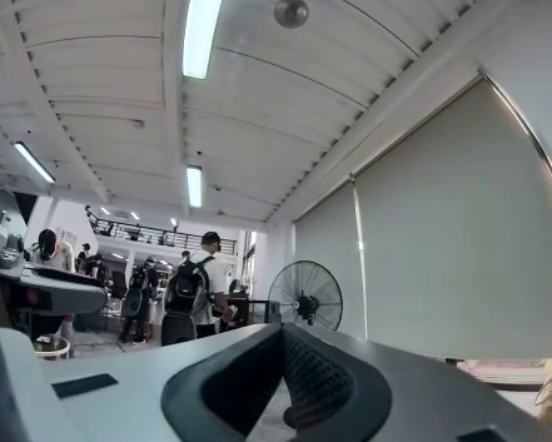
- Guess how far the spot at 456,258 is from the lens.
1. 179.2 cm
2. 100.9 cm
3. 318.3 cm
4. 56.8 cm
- 2
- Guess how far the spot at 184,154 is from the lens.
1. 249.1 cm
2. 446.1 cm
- 1
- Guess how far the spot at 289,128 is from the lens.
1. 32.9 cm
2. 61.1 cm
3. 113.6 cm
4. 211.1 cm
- 4
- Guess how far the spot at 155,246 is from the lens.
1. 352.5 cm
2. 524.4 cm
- 2
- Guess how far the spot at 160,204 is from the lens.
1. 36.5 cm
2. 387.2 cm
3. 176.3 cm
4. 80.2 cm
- 2
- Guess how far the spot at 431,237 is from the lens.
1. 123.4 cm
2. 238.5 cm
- 1
